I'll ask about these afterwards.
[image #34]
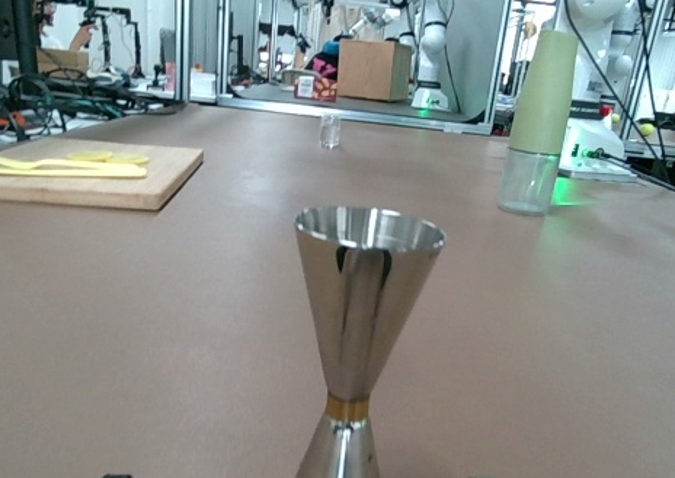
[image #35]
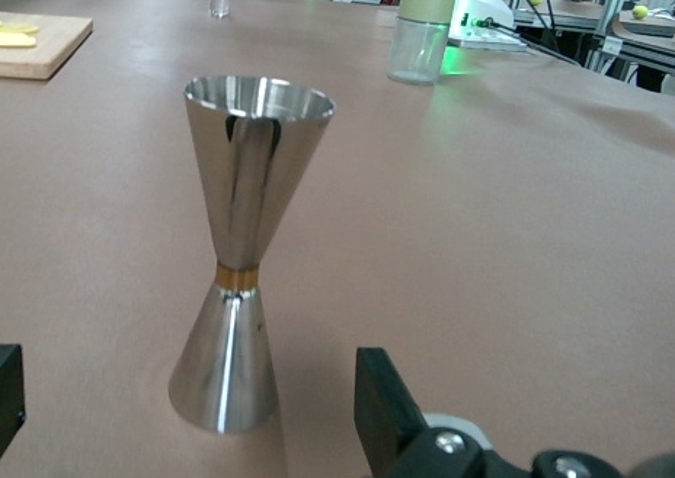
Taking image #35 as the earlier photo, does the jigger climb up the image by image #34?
No
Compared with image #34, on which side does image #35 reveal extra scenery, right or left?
Right
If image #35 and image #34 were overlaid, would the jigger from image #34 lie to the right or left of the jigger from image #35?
Right
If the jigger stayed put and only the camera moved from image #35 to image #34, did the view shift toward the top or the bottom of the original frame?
The top
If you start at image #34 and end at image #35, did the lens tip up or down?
Down
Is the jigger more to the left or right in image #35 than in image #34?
Left
